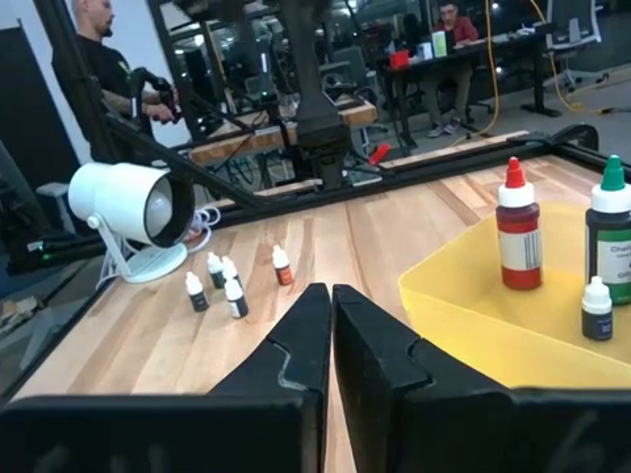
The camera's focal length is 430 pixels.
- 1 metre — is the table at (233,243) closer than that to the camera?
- yes
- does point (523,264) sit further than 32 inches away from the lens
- no
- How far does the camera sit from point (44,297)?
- approx. 2548 millimetres
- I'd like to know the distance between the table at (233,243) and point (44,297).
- approx. 2448 millimetres
